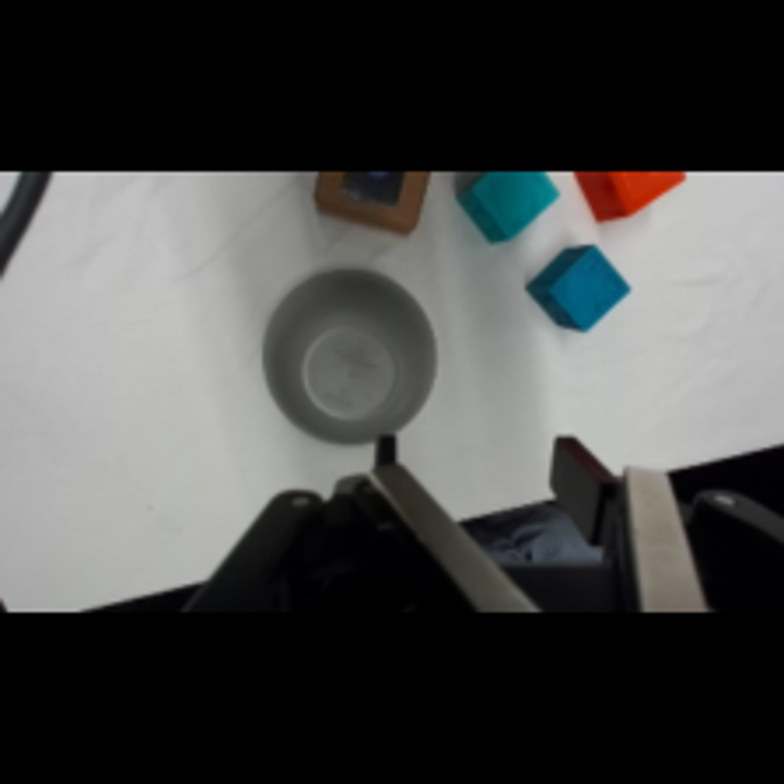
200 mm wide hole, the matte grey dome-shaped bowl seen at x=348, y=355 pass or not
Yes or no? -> yes
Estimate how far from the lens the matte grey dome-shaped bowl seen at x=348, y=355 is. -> around 39.5 cm
